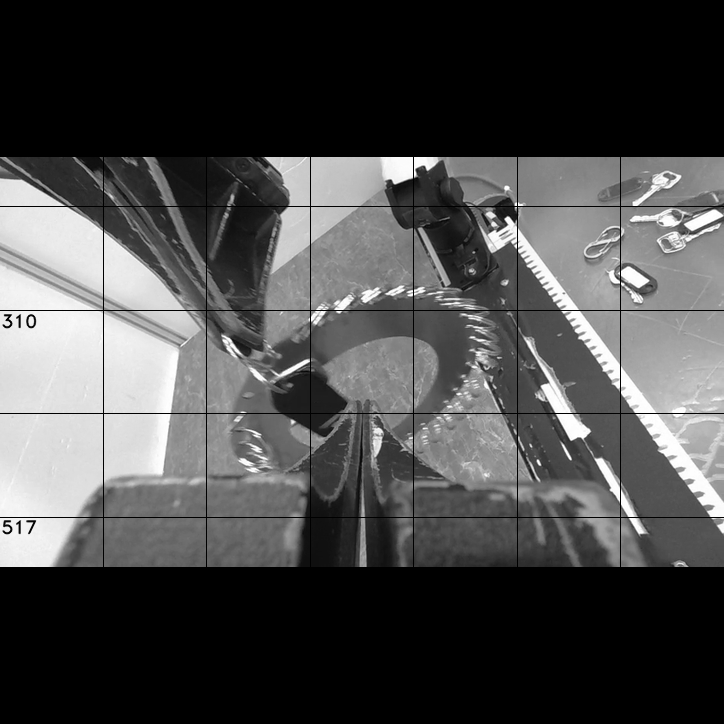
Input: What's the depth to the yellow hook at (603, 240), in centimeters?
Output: 44.5 cm.
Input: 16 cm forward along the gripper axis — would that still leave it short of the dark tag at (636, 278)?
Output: Yes.
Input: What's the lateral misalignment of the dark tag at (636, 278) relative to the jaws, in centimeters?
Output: Right 30.1 cm.
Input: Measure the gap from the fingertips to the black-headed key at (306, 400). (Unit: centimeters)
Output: 2.4 cm.
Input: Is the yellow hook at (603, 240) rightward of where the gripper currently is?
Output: Yes.
